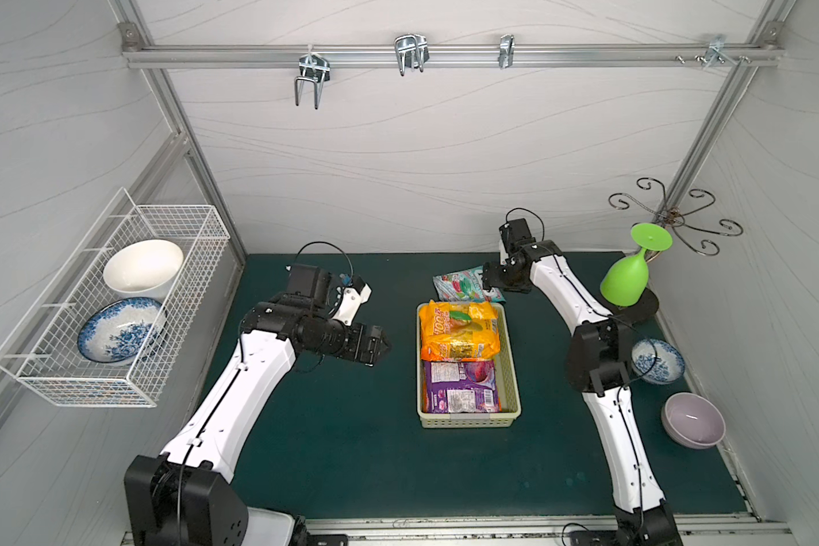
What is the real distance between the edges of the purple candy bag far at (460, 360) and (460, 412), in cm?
11.7
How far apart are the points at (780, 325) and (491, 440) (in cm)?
60.1
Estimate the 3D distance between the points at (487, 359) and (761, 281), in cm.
57.3
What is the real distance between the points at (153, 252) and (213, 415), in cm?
40.3
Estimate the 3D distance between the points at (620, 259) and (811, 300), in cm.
31.6
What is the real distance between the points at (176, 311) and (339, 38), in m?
0.592
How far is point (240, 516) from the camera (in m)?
0.453
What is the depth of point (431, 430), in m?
0.889
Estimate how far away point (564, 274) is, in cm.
77.9
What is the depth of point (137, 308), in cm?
66.7
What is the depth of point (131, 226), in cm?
75.9
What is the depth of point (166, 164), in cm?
86.8
